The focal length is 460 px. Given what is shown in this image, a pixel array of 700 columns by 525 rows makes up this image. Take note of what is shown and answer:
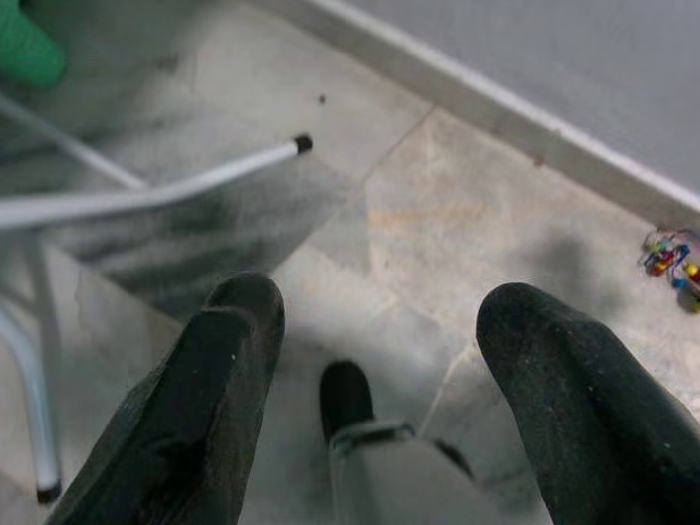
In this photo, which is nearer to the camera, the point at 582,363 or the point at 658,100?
the point at 582,363

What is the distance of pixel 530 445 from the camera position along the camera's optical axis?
0.085 meters

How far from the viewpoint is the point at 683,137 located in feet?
1.717

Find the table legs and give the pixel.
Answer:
(129,197)

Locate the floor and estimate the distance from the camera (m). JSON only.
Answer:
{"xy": [494, 217], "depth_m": 0.682}

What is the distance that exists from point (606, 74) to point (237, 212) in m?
0.499

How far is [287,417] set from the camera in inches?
24.63

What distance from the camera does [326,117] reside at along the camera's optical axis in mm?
707

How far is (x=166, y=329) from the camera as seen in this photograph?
0.648 m

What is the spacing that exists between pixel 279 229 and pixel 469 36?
35.8 centimetres

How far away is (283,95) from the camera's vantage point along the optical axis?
717 millimetres

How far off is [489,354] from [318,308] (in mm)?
562

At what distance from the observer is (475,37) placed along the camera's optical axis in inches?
22.30

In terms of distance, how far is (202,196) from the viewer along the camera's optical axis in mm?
691

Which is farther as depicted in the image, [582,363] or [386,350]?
[386,350]

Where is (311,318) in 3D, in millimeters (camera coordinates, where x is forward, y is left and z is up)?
(653, 54, -78)

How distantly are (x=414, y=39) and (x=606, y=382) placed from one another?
0.655 metres

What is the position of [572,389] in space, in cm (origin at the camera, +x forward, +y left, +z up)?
(6.7, -3.2, -1.8)

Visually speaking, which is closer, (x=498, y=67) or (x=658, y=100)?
(x=658, y=100)
